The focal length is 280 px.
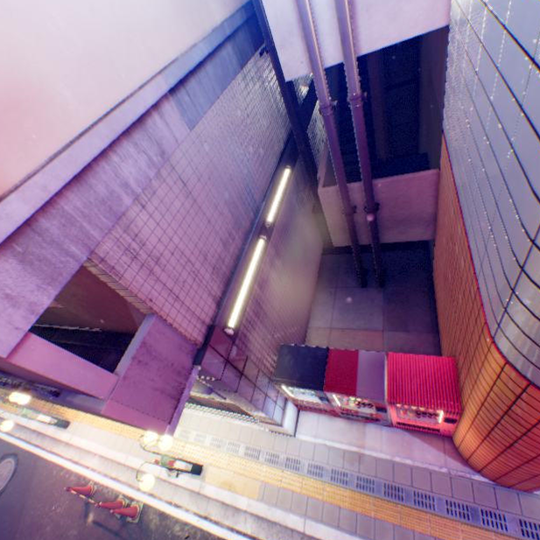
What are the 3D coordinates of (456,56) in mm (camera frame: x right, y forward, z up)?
(2530, 3817, 2898)

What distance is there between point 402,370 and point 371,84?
23.2 feet

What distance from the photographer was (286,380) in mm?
5854

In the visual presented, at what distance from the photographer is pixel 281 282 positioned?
7097 mm

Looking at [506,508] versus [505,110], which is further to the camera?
[506,508]

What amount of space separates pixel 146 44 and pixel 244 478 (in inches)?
340

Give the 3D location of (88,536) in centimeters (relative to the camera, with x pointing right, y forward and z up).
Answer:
(-485, 747, -713)

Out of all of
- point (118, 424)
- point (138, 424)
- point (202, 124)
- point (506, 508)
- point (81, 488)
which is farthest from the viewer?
point (118, 424)

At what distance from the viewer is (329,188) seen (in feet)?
23.0

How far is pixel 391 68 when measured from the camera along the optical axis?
10387 millimetres

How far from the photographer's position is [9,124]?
7.36ft

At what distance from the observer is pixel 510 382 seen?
109 inches

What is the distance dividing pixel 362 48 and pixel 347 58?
488 millimetres

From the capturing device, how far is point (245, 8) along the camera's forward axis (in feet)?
18.8

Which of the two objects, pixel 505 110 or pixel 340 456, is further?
pixel 340 456

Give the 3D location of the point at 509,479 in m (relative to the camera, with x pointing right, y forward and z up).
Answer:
(3.98, 4.65, -3.48)

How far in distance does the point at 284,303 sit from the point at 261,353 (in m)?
1.67

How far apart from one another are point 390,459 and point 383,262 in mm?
5616

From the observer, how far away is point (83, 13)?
9.25ft

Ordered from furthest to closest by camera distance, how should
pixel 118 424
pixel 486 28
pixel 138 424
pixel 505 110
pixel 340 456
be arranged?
pixel 118 424 → pixel 340 456 → pixel 138 424 → pixel 486 28 → pixel 505 110

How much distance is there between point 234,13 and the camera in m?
5.52

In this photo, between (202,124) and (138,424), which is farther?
(202,124)

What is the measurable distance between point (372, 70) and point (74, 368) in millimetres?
8686
